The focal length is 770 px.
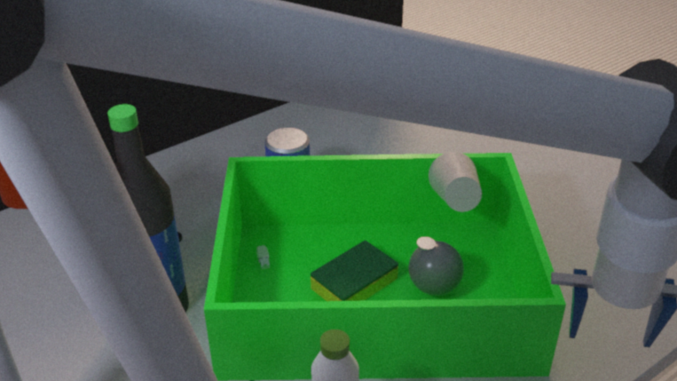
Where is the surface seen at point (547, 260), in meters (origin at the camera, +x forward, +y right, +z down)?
(0.917, 0.246, 0.082)

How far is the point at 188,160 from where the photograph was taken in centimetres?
130.0

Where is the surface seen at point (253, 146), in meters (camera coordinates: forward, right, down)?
(1.332, -0.147, -0.075)

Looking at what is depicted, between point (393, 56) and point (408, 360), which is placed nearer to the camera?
point (393, 56)

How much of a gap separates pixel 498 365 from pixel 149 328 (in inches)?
19.68

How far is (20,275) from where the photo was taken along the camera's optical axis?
1.073 m

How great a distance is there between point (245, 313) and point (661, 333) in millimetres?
528

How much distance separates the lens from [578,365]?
0.944 meters

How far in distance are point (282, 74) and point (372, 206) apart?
695 mm

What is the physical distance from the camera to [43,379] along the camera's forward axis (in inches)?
36.46

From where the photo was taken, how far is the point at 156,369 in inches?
22.70

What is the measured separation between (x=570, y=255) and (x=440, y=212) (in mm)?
192

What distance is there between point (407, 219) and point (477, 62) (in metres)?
0.664

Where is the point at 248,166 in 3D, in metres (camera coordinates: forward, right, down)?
(1.092, -0.127, -0.034)

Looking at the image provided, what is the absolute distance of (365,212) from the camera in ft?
3.759

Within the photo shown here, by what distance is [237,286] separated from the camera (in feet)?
3.448

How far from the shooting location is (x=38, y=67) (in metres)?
0.424

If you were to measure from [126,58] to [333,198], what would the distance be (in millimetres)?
716

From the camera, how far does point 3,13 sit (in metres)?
0.382
